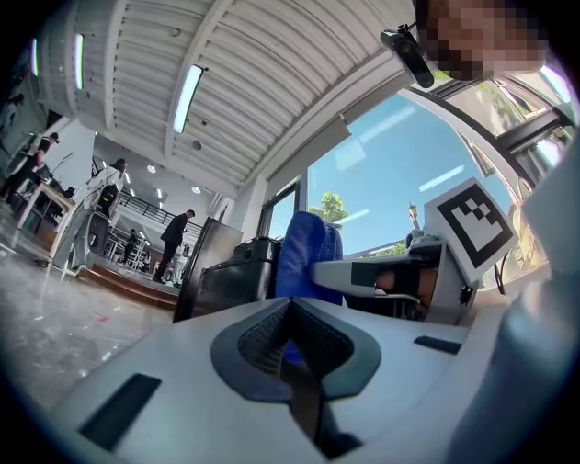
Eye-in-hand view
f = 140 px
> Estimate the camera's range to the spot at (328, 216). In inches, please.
It's roughly 59.7 inches from the lens.
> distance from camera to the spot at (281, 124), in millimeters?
Looks like 2043 millimeters.
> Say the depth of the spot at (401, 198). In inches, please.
Maybe 39.1 inches.
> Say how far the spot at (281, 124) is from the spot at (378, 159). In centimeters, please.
roughly 173.0 centimeters
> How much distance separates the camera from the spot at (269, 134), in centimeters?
It's 222.1 centimeters away.
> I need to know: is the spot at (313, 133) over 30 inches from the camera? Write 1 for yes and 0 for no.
1
